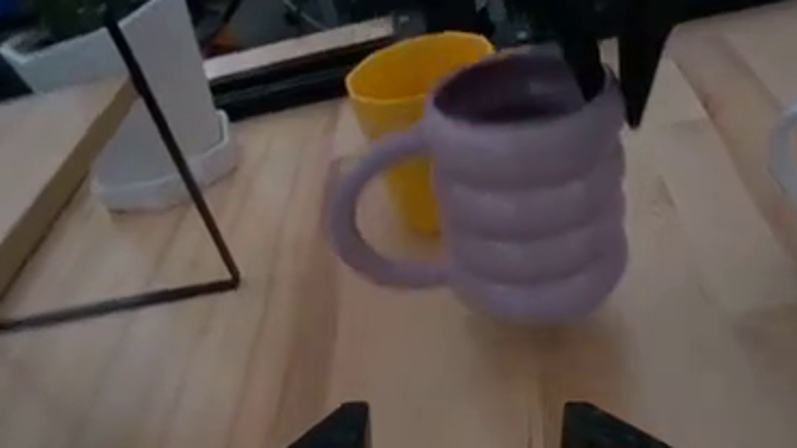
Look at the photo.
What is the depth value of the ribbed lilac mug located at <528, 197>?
28.3 cm

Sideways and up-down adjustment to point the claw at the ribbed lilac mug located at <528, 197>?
3.6 cm right / 0.5 cm up

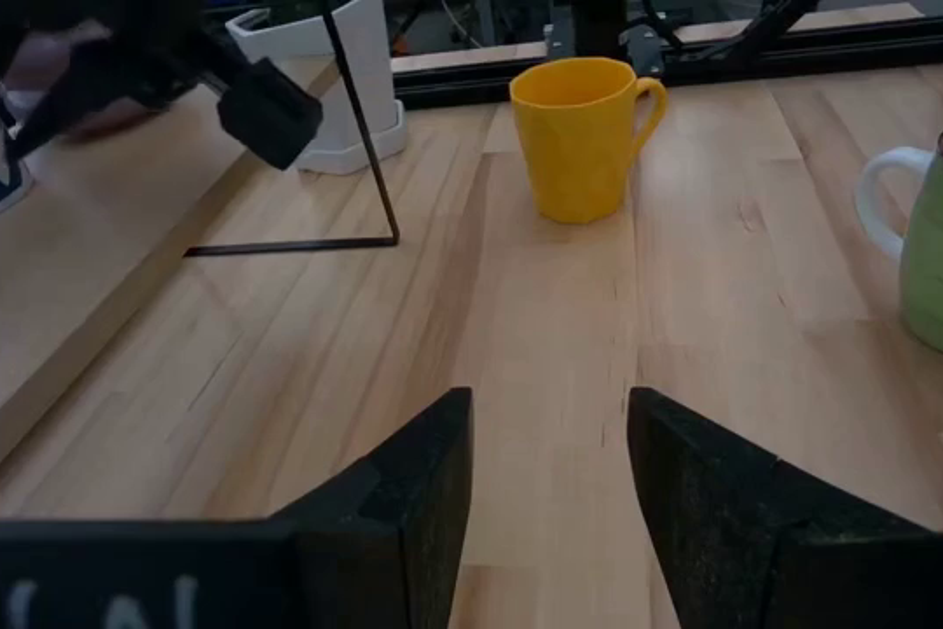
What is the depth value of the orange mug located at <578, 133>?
37.8 cm

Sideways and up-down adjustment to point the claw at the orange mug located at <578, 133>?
3.6 cm right / 4.4 cm up

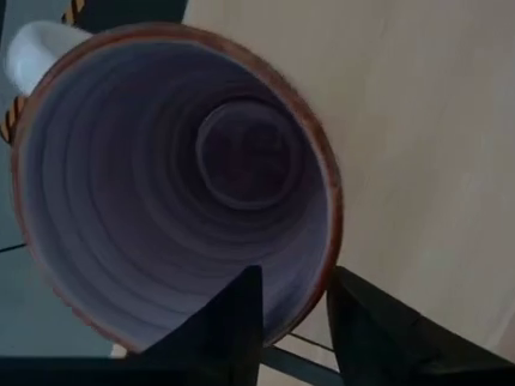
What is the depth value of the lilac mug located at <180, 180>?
15.7 cm

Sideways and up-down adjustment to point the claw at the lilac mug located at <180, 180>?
4.5 cm left / 1.7 cm up

